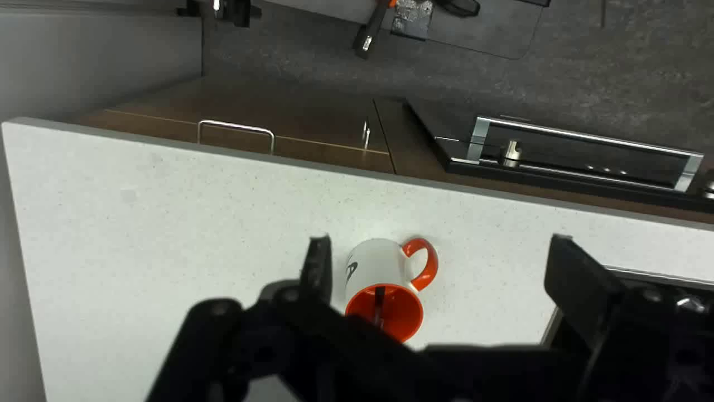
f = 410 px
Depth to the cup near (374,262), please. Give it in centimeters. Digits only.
45.9
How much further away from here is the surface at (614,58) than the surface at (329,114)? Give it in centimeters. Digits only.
44.0
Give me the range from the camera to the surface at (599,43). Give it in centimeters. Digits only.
125.1
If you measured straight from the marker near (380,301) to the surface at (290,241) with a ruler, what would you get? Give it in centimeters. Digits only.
13.4
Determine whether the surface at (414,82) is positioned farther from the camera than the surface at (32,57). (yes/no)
yes
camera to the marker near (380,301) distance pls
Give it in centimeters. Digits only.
46.4
